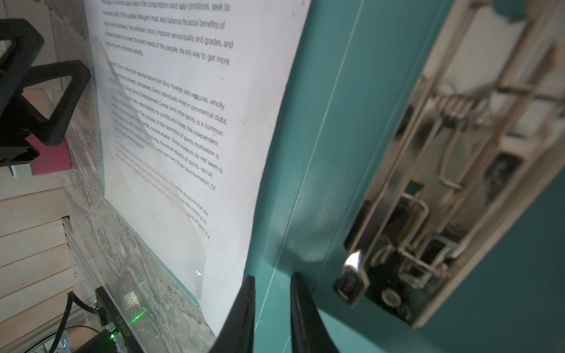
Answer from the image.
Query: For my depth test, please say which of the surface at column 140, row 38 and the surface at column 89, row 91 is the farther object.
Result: the surface at column 89, row 91
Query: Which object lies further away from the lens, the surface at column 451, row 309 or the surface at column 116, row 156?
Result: the surface at column 116, row 156
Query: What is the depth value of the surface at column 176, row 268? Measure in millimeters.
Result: 170 millimetres
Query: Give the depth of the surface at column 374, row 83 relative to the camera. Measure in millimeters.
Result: 61 millimetres
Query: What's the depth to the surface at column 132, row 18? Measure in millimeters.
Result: 128 millimetres
